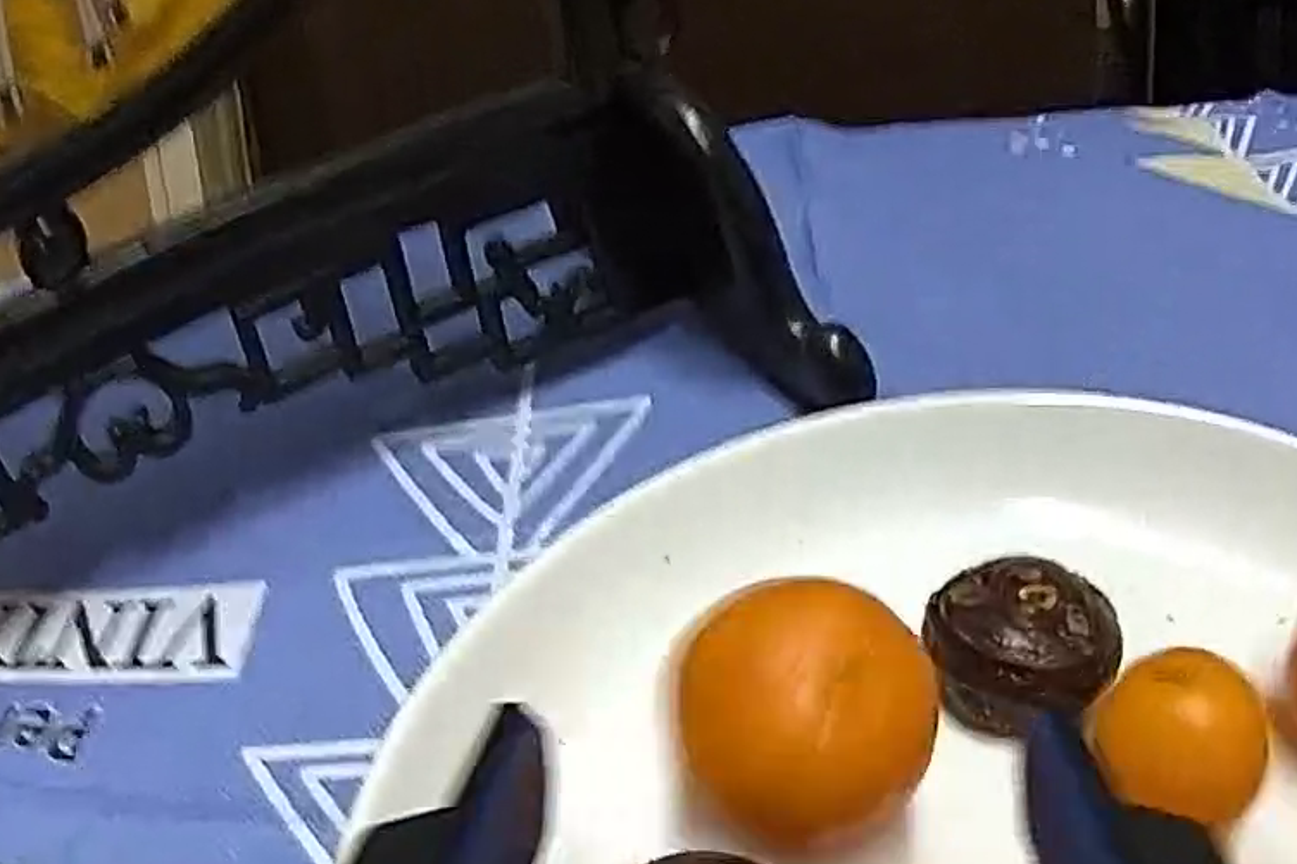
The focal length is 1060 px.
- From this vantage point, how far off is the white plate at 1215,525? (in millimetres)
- 240 mm.
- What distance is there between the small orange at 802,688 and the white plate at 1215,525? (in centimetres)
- 12.2 cm.
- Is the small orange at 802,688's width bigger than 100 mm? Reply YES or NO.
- NO.
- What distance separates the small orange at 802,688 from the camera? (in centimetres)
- 17.2 cm.
